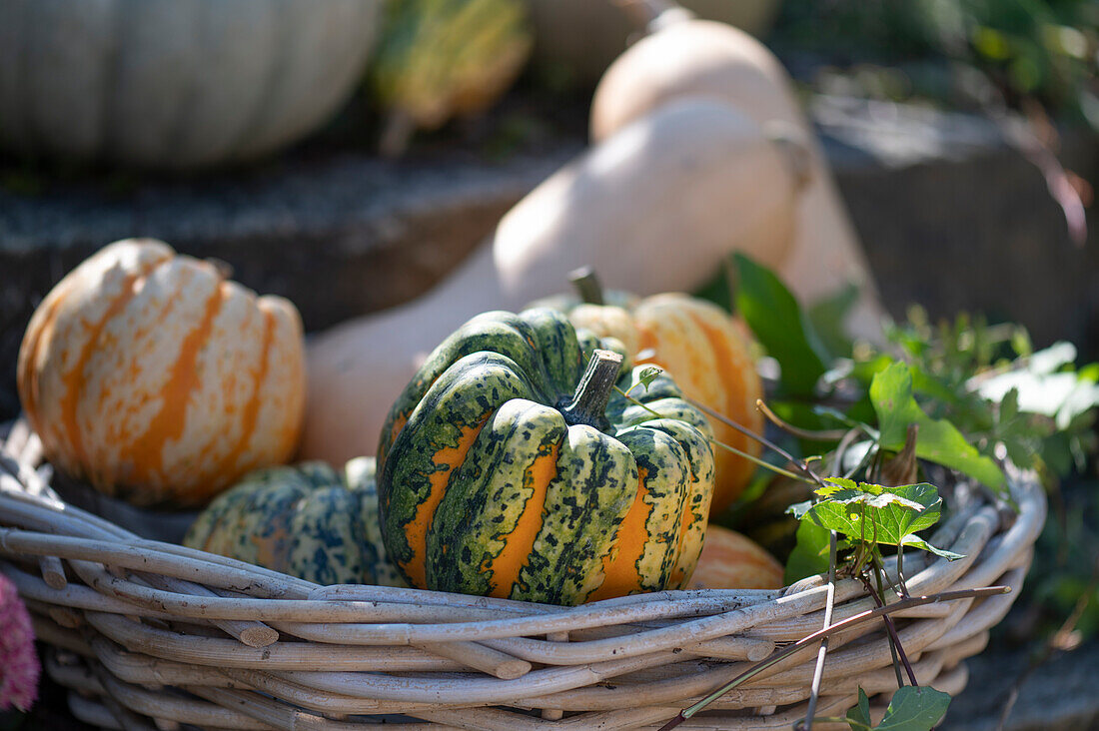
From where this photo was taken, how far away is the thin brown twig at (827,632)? 0.436 metres or so.
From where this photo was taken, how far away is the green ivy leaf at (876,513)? 0.445 metres or so.
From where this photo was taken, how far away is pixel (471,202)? 0.847 metres or so.
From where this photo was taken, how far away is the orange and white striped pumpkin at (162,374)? 0.570 metres or so.
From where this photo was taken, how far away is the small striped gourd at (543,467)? 0.450 metres or so.
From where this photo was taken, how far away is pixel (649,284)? 0.725 metres or so.
